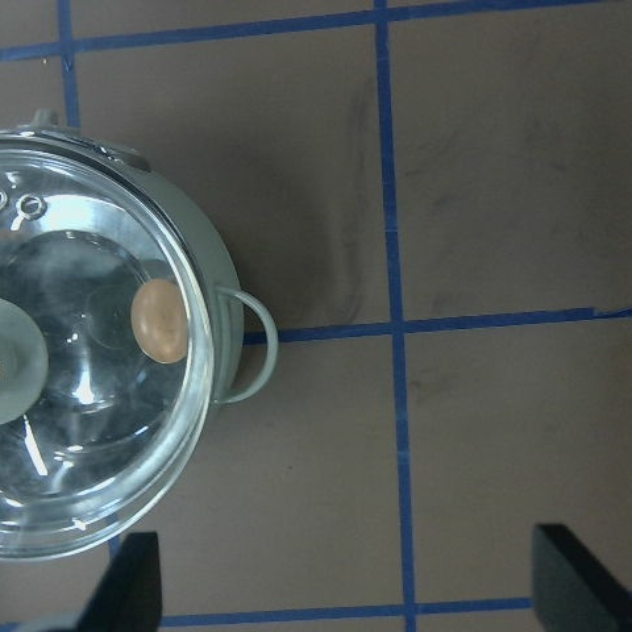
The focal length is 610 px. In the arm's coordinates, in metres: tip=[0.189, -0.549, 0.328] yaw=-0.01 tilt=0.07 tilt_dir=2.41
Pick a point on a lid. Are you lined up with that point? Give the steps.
Lid: at (42, 345)
Going straight down, the gripper lands at: (334, 369)
Gap right in the image: about -0.155 m
Gap up in the image: about 0.038 m
Image right, in the arm's axes = (cos(yaw), sin(yaw)) = (cos(-0.01), sin(-0.01)) = (1.000, -0.010)
Image up, in the arm's axes = (-sin(yaw), cos(yaw)) = (0.010, 1.000)
Move = gap right * image right + gap up * image up = -0.155 * (1.000, -0.010) + 0.038 * (0.010, 1.000) = (-0.155, 0.040) m
Target = tip + move = (0.189, -0.549) + (-0.155, 0.040) = (0.034, -0.509) m
Length of the move = sqrt((-0.155)^2 + 0.040^2) = 0.160 m
Lined up (within 0.02 m)? 0.160 >= 0.02, so no
